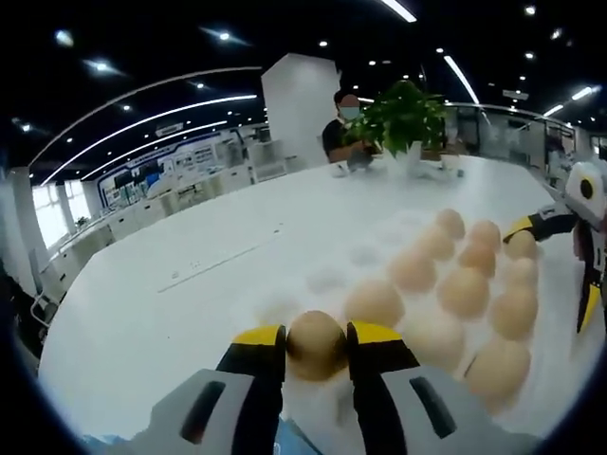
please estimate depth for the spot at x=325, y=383 Roughly 8.4 centimeters.
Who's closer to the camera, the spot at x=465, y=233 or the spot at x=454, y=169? The spot at x=465, y=233.
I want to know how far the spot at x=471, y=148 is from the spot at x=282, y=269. Roughly 620.2 centimeters.
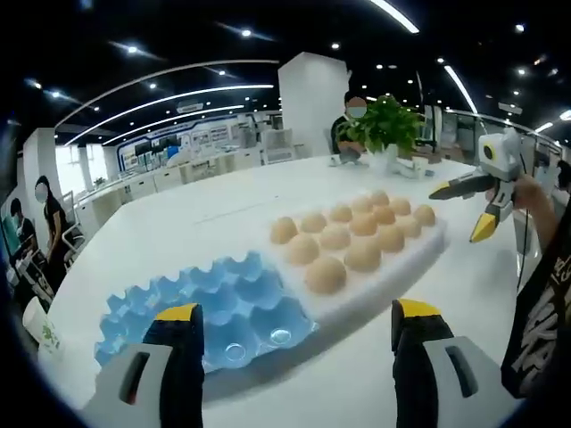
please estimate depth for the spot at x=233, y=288 Roughly 17.7 centimeters.
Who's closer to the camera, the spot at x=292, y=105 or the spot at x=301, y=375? The spot at x=301, y=375.
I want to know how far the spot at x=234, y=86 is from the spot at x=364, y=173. Roughly 475.5 centimeters.
